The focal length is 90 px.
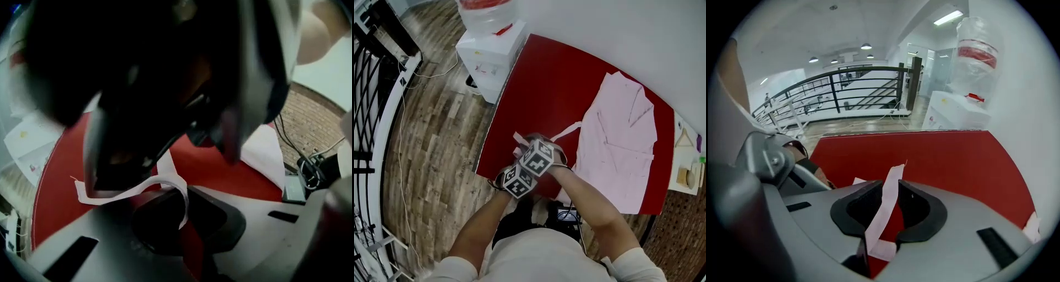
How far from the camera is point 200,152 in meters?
0.19

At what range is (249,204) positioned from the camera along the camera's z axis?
41mm

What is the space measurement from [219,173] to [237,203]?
11.7cm

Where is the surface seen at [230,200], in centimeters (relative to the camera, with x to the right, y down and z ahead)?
(3.5, 4.0, 5.0)

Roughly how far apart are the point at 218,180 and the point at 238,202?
10.5 centimetres

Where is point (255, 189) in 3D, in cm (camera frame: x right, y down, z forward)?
(13.9, 8.7, 12.0)

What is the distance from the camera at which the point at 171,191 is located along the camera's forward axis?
0.234ft

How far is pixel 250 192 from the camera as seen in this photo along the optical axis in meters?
0.12

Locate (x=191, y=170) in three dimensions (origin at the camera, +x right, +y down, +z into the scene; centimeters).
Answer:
(2.8, 5.2, 16.0)

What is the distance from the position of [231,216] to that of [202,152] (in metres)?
0.16

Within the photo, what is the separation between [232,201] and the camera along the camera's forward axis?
0.159ft

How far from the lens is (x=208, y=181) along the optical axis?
0.14 metres

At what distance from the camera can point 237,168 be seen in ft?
0.51

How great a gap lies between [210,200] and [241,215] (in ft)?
0.07

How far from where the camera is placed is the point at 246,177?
0.14 metres

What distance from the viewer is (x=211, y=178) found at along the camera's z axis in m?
0.14
